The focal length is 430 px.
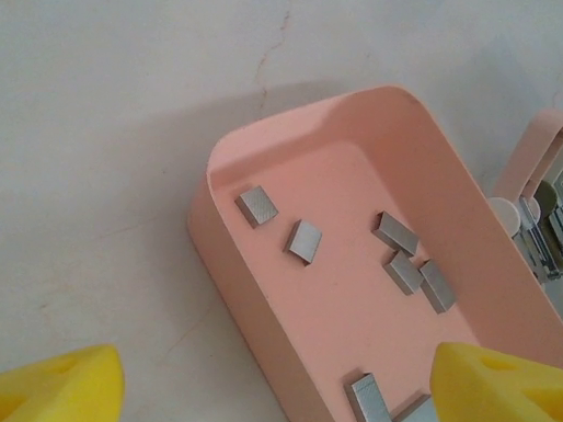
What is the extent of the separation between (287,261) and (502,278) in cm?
11.3

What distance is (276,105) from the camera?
226 mm

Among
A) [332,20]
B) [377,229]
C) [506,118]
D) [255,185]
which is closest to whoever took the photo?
[255,185]

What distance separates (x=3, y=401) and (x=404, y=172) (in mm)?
208

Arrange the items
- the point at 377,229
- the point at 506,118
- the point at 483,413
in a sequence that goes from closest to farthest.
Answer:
the point at 483,413
the point at 377,229
the point at 506,118

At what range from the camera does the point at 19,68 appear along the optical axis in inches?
6.52

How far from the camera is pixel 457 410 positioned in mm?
83

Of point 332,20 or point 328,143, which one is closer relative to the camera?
point 328,143

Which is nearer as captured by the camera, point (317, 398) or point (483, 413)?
point (483, 413)

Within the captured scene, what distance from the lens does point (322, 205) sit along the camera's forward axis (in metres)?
0.215

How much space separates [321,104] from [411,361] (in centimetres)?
12.7

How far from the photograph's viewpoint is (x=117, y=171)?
0.171 m

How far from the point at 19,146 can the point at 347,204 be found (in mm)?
150

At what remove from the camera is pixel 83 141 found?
0.168 meters

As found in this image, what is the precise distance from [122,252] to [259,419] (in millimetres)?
82

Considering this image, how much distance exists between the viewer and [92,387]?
0.080 m

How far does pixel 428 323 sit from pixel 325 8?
0.668 ft

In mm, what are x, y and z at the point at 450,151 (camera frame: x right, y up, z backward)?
(85, 30, -218)

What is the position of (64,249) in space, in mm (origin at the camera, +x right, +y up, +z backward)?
(-77, -14, -151)

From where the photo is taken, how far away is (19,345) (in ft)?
0.439

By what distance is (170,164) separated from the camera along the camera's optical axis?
183 mm

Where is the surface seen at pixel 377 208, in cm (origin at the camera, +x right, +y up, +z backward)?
(5.1, 0.1, -23.3)
